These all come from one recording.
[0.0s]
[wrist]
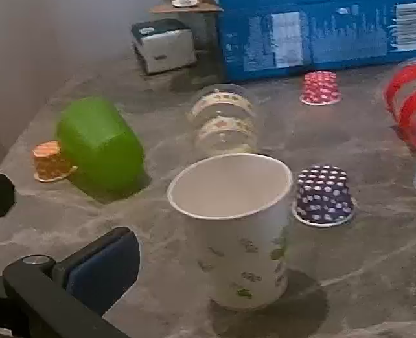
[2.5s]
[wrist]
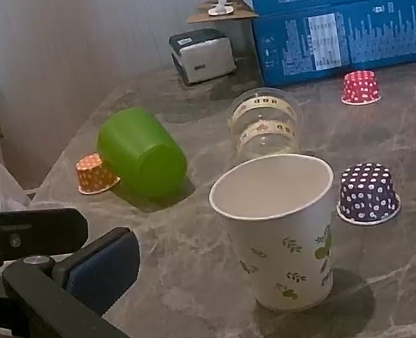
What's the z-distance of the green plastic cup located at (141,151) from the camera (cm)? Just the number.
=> 43.5
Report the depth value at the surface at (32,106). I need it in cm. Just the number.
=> 96.4
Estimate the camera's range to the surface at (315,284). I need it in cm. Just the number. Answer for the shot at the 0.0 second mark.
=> 30.0
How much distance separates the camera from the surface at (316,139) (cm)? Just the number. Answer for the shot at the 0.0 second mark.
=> 48.1
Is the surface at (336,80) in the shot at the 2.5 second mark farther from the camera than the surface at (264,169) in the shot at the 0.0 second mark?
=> yes
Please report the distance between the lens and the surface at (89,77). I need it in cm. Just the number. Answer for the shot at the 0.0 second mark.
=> 82.2
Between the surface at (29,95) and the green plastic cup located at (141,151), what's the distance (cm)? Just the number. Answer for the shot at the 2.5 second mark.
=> 62.1
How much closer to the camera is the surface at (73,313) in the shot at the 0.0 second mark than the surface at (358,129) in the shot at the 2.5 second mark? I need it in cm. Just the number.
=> 40.6
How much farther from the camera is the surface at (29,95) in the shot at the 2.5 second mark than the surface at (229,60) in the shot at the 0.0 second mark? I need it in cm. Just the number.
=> 29.7
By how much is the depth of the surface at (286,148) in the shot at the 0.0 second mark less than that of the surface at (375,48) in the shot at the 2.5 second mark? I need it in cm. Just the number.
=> 15.6
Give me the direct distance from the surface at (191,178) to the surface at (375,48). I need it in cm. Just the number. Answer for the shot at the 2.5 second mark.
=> 33.8
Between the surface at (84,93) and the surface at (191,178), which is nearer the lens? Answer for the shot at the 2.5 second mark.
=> surface at (191,178)
